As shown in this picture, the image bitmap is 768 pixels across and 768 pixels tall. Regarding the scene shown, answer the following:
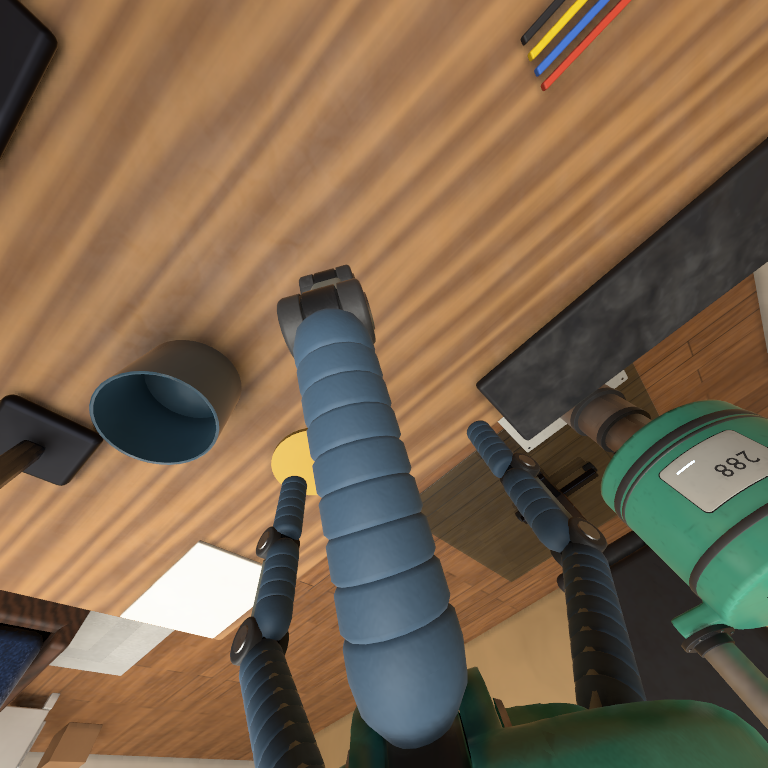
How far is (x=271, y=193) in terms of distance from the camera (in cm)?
34.1

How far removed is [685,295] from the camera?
1.536 ft

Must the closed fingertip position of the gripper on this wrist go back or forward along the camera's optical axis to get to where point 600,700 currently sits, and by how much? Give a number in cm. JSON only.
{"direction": "back", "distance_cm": 10.3}

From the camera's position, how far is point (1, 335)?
0.365 m

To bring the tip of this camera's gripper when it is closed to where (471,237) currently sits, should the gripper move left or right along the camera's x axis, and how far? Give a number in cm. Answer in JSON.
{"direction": "right", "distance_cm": 12.6}

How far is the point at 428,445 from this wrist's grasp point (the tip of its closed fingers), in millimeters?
407

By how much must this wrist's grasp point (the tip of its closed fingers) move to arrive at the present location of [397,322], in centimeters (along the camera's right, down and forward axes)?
(2.7, -10.9, 26.2)

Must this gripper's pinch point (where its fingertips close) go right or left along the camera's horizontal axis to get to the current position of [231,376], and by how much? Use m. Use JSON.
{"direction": "left", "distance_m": 0.205}

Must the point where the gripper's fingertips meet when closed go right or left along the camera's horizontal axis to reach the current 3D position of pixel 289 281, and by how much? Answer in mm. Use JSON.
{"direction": "left", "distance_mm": 119}

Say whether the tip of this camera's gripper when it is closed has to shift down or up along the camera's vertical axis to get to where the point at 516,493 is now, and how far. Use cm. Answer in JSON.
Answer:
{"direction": "down", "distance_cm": 3.7}

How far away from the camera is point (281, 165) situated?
13.03 inches

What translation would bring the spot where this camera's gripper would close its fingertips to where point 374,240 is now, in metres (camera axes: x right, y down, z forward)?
(-0.006, -0.204, 0.206)

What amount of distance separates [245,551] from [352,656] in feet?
2.369

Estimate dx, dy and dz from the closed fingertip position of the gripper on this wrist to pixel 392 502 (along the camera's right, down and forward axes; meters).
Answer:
(0.008, 0.000, -0.135)

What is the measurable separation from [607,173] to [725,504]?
549 millimetres

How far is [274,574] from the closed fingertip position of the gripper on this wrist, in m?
0.092

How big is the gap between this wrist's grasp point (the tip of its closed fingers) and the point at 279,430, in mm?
364

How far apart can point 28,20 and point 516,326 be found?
602 mm

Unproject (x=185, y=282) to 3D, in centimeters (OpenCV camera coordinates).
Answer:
(-25.1, -12.8, 37.0)

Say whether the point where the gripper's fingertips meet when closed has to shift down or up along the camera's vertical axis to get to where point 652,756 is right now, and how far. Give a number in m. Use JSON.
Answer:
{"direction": "down", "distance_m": 0.021}
